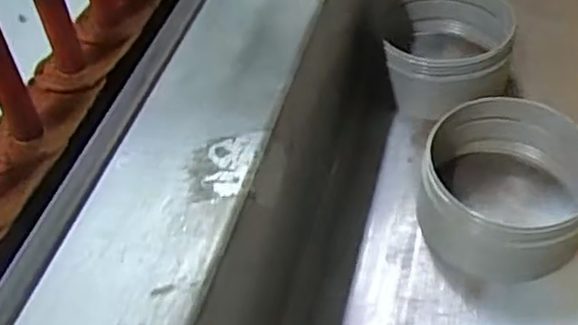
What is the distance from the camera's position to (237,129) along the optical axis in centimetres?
40.2

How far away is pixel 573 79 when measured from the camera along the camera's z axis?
26.99 inches

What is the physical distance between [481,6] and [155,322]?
523 millimetres

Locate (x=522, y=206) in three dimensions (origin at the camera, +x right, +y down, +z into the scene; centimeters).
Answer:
(20.3, 3.8, 58.0)

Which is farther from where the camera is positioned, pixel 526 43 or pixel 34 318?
pixel 526 43

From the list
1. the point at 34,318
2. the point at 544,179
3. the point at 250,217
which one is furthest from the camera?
the point at 544,179

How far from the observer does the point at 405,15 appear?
2.306ft

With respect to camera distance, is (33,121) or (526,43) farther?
(526,43)

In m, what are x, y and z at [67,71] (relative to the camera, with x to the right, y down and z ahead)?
(-0.134, -0.055, 0.405)

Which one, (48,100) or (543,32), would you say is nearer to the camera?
(48,100)

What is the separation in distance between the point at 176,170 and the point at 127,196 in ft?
0.101

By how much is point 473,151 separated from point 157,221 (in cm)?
34.9

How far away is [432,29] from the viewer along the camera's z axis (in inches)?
28.74

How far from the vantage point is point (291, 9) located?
19.04 inches

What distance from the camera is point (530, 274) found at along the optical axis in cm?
52.4

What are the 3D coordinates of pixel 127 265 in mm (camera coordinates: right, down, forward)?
(-82, 52, 340)

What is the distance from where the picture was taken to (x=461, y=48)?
0.719m

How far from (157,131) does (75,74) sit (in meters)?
0.062

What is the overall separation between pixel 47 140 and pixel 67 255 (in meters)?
0.068

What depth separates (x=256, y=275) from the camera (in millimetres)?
443

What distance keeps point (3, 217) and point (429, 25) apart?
0.521 m

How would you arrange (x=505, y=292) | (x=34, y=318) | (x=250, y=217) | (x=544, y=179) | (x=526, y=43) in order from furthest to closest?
(x=526, y=43) → (x=544, y=179) → (x=505, y=292) → (x=250, y=217) → (x=34, y=318)

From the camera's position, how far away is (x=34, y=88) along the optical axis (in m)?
0.399
